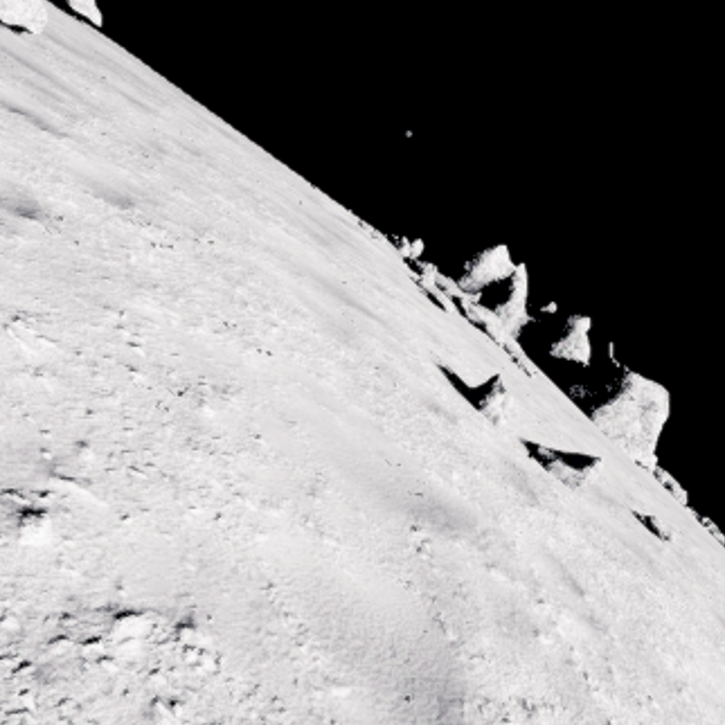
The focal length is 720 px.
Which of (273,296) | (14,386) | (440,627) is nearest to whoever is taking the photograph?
(14,386)

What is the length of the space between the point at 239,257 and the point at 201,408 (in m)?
3.22

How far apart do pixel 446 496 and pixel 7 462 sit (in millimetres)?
3003

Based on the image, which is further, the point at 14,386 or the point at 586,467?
the point at 586,467

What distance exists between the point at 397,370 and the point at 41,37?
625 cm

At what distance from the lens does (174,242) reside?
211 inches

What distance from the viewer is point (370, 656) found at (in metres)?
2.51

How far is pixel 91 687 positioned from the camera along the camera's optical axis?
5.45 feet

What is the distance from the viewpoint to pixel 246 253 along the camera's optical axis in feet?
21.7

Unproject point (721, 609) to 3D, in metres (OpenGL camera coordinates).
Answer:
(4.28, -2.91, -8.34)

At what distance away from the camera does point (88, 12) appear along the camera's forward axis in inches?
526

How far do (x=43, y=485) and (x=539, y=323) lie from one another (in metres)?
27.3

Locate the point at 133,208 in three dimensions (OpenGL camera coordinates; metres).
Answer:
(-1.67, 1.15, -5.43)

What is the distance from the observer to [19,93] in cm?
607

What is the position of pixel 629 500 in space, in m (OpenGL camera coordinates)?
(4.06, -2.08, -10.67)

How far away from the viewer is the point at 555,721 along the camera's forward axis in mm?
3049

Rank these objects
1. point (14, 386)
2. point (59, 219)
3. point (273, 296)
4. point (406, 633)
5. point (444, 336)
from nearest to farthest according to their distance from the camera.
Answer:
point (14, 386) → point (406, 633) → point (59, 219) → point (273, 296) → point (444, 336)

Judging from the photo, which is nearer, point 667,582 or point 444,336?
point 667,582

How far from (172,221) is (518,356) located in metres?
14.0

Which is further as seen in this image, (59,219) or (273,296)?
(273,296)

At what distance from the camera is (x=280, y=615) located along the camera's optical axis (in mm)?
2355

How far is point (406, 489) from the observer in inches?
166

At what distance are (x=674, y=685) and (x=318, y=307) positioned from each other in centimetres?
416
